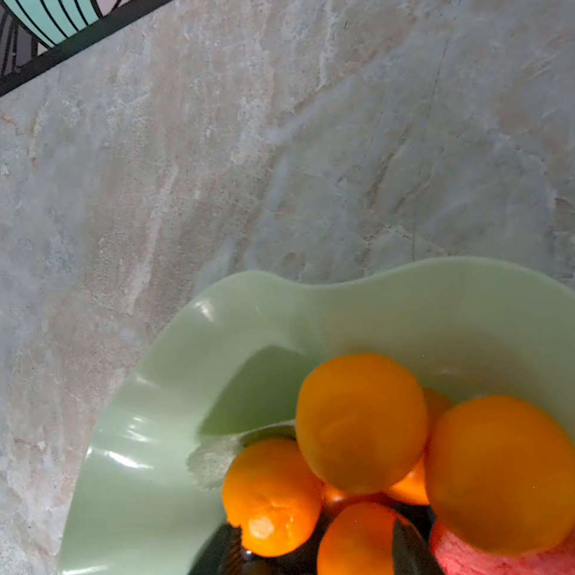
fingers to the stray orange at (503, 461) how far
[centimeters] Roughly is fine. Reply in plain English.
Straight-line range from the fingertips to the stray orange at (503, 461): 5 cm.
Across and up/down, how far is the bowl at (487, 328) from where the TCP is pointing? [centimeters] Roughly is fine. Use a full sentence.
Centering the claw on the bowl at (487, 328) means moving it 4 cm right and 5 cm up.
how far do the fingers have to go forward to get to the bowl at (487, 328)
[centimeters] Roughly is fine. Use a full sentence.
The forward distance from the fingertips along the approach axis to the bowl at (487, 328) is 2 cm.
